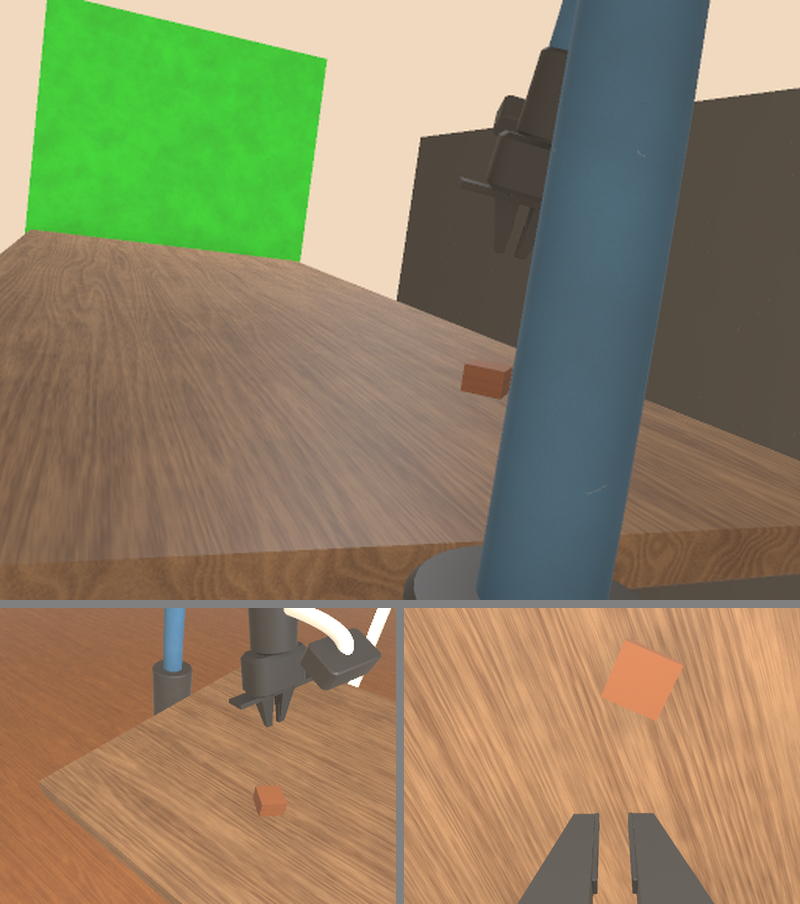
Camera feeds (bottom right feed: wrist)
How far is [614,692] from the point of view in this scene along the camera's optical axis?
20.9 cm

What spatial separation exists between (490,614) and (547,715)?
75 mm

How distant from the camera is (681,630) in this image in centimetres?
21.4

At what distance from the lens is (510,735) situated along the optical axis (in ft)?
0.838

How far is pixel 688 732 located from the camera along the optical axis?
23.6 centimetres

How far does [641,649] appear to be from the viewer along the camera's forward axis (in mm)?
198

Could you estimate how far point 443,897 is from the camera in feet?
1.055

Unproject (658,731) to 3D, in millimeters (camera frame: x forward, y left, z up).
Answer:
(239, -39, 17)

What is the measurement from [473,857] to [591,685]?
7.07 inches

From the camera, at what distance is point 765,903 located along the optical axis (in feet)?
0.907

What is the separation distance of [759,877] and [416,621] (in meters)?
0.305

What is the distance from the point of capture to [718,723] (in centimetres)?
23.2

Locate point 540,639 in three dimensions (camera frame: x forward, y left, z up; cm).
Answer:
(22.8, 4.0, 7.6)

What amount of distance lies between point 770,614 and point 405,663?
0.789ft

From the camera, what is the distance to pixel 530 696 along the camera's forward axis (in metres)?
0.243

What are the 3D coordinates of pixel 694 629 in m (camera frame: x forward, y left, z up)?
(0.213, -0.056, 0.077)
